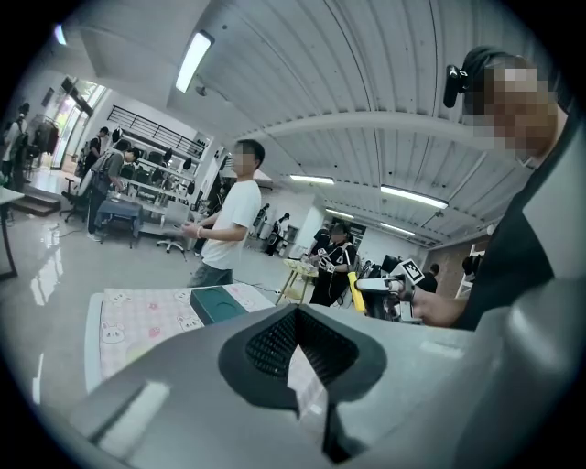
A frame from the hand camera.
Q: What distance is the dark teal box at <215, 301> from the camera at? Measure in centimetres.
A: 46.2 centimetres.
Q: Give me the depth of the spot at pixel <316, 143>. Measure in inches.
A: 89.0 inches.
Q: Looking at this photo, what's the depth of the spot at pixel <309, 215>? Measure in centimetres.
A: 477.3 centimetres.
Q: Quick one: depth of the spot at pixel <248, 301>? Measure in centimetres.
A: 65.8 centimetres.
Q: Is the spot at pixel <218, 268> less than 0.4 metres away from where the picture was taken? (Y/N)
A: N.
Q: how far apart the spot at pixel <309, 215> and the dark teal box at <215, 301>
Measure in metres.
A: 4.498 metres.
